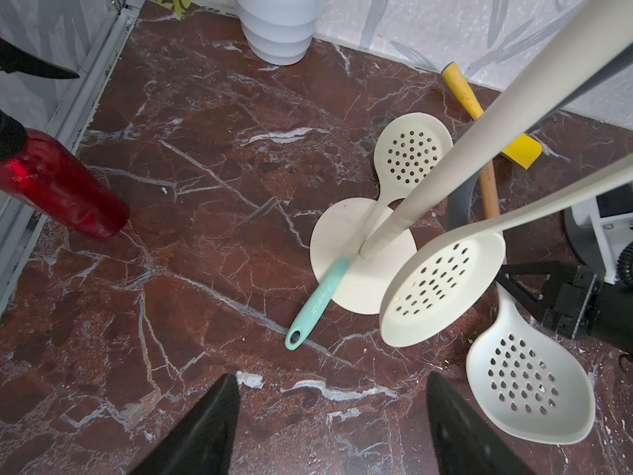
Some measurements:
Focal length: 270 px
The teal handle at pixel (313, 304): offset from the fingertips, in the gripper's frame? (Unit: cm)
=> 2.3 centimeters left, 10.3 centimeters down and 16.3 centimeters forward.
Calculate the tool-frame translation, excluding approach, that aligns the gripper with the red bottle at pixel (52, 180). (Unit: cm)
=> 21.1 centimeters left and 3.3 centimeters up.
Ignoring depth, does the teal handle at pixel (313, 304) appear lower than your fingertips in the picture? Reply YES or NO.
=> NO.
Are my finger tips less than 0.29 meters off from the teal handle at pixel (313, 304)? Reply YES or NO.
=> YES.
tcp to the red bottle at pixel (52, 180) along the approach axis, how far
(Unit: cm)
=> 13.3 centimeters.
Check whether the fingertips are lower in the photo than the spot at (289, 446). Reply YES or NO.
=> NO.
